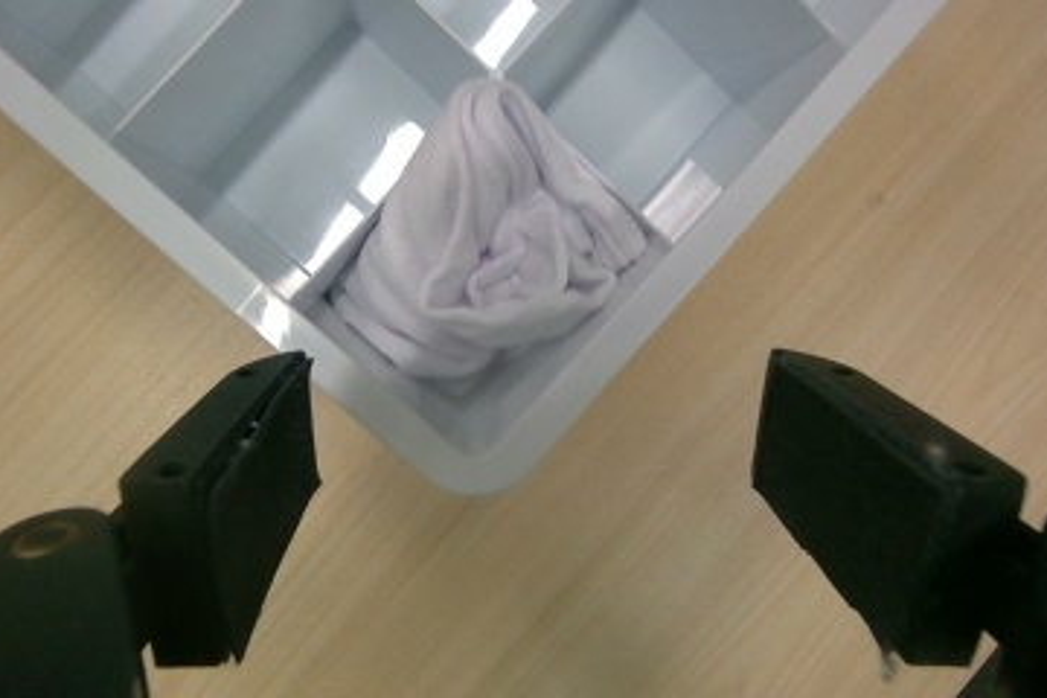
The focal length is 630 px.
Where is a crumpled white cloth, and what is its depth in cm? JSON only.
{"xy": [490, 242], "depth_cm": 15.6}
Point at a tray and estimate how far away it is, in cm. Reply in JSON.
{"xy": [487, 472], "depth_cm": 13.7}
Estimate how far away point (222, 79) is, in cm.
17.0
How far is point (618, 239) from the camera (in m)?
0.159
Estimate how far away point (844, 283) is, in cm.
22.8
